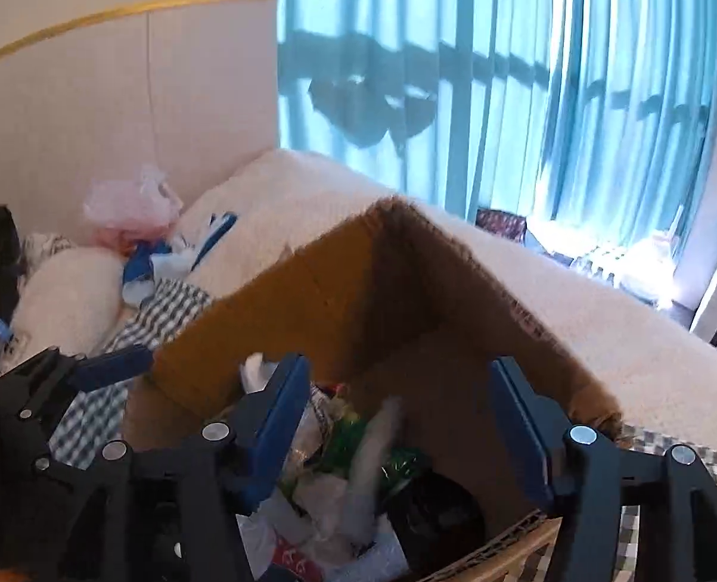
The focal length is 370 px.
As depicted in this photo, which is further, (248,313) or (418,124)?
(418,124)

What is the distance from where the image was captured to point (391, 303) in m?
0.315

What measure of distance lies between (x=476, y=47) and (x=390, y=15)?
45.4 cm

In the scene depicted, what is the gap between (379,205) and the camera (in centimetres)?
26.3

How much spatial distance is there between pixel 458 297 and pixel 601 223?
6.563ft

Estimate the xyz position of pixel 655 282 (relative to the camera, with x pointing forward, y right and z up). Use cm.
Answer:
(114.2, 120.0, 1.3)

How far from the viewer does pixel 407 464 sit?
240 millimetres

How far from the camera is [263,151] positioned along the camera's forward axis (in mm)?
882

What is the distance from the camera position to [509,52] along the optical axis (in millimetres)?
1291

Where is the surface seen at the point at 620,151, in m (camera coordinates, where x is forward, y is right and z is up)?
(1.460, 1.356, 0.721)

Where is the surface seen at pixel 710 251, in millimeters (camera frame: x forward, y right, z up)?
(1132, 1646, 154)

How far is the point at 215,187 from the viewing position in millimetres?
780

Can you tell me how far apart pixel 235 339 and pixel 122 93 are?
705mm

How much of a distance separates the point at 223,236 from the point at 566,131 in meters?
1.905

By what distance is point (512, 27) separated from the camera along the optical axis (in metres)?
1.212

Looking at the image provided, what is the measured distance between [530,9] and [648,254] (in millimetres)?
1262

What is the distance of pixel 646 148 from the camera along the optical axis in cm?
133.1

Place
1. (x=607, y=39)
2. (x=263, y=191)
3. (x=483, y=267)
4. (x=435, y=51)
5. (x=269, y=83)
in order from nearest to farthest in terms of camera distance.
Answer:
(x=483, y=267), (x=263, y=191), (x=269, y=83), (x=435, y=51), (x=607, y=39)

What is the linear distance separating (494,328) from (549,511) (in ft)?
0.473

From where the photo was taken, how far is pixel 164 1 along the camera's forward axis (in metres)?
0.539

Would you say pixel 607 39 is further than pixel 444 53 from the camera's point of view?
Yes

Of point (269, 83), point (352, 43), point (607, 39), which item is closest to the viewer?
point (269, 83)

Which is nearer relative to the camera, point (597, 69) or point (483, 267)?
point (483, 267)
